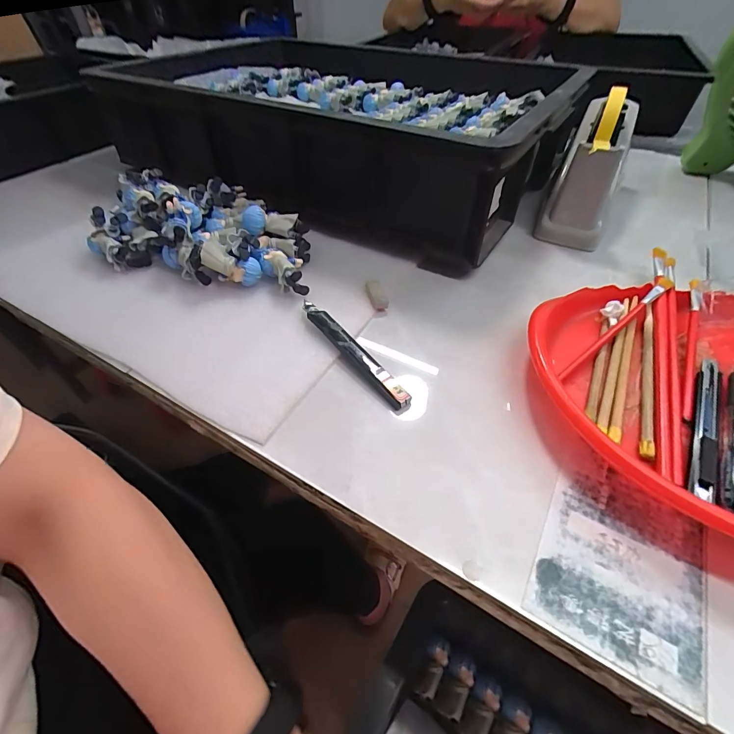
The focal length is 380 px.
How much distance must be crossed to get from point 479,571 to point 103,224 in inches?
18.07

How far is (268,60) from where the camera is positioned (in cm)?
74.1

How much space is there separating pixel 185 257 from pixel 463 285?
0.275 meters

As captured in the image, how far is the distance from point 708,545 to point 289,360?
293 millimetres

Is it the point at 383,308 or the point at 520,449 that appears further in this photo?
the point at 383,308

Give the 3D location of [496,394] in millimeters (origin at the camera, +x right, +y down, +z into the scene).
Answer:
(99, 21, 291)

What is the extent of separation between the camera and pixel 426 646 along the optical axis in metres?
0.377

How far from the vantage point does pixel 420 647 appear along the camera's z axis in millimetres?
377

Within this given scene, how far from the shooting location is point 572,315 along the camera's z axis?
1.106 ft

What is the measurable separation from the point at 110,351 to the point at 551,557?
0.354 meters

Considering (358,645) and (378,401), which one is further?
(358,645)

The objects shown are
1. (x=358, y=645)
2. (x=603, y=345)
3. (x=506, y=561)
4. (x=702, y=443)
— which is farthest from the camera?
(x=358, y=645)

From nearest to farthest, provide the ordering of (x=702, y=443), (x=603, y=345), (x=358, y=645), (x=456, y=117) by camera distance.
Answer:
(x=702, y=443)
(x=603, y=345)
(x=456, y=117)
(x=358, y=645)

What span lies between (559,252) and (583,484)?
0.294 metres

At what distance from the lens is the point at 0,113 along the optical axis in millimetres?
535

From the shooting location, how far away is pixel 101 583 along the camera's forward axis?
214 mm

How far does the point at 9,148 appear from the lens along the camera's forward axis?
0.531 m

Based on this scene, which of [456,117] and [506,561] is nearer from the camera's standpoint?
[506,561]

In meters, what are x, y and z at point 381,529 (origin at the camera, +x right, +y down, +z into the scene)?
(0.009, 0.096, 0.223)

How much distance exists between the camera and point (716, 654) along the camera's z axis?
0.181 m

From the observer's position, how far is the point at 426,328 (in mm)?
347

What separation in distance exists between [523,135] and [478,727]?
1.686 ft

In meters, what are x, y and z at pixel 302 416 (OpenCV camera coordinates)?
(-0.047, 0.036, 0.276)
